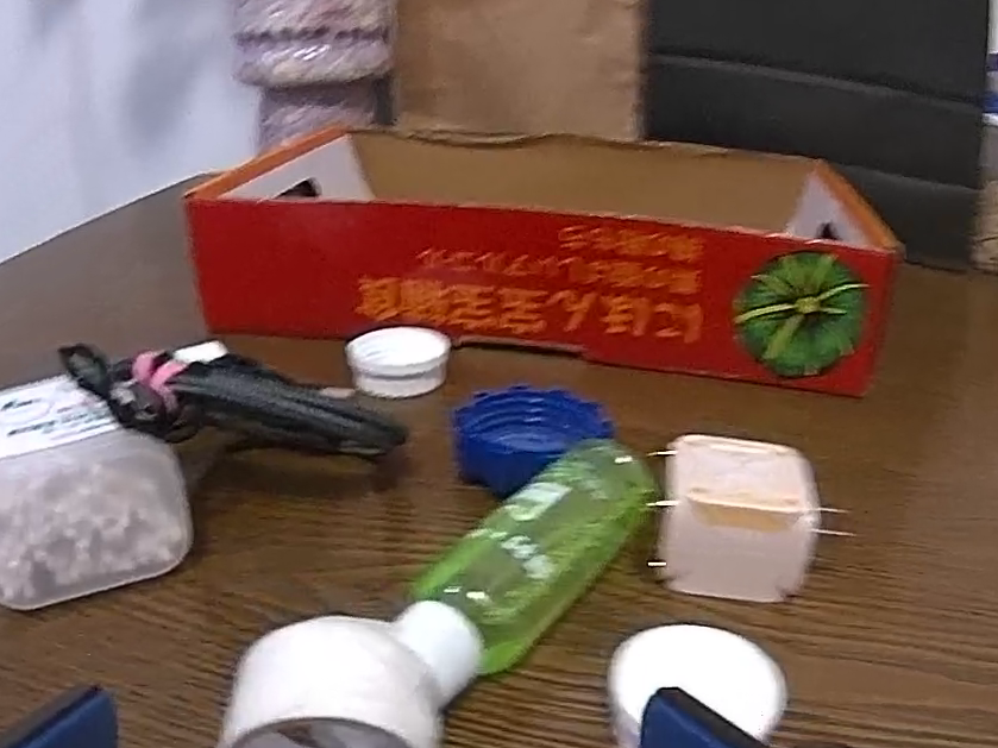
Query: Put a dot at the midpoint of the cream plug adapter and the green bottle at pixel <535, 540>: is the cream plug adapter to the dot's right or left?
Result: Right
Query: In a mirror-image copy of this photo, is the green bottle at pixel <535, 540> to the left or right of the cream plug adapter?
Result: Right
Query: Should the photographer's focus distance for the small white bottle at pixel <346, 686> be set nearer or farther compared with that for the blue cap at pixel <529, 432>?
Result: Nearer
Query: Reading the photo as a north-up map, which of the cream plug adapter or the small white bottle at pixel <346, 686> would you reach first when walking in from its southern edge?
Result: The small white bottle
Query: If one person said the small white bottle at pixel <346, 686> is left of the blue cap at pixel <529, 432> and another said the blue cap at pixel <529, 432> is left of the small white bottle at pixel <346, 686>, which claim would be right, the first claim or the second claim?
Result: The first claim
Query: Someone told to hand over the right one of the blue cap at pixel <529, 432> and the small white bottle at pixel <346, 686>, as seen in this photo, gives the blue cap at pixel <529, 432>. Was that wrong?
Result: No
